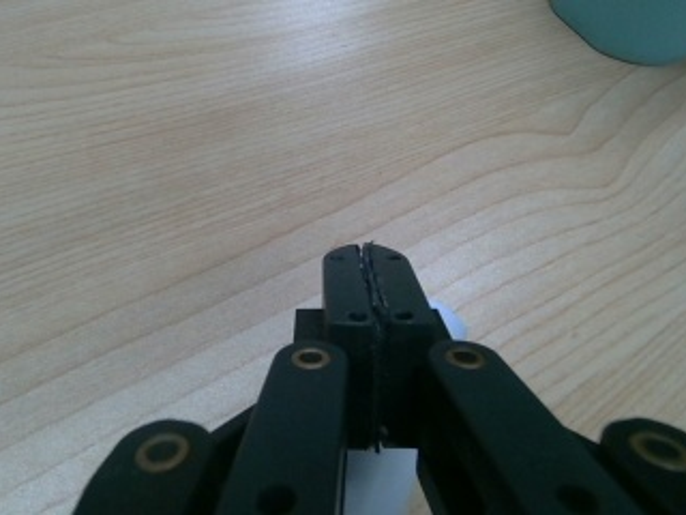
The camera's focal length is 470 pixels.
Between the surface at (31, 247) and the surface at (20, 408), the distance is 5 centimetres.
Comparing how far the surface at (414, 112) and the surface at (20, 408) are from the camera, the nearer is the surface at (20, 408).
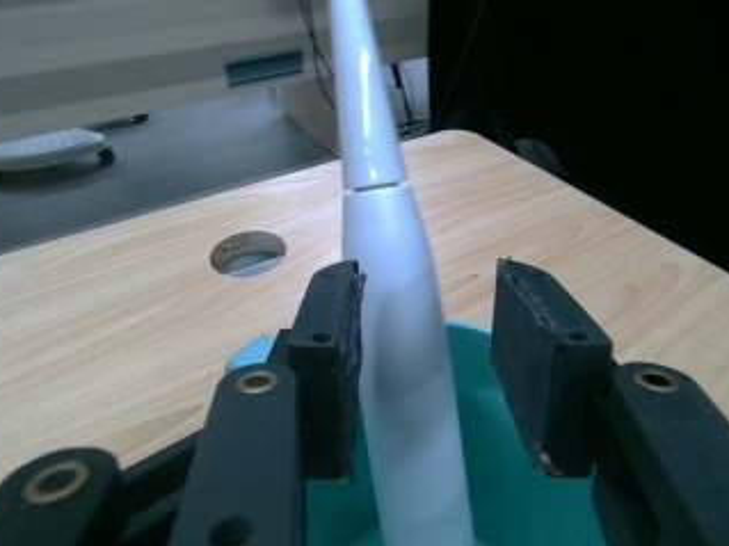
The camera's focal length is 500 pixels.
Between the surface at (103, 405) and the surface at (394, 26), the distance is 137 centimetres.
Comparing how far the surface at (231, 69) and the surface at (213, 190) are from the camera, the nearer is the surface at (231, 69).
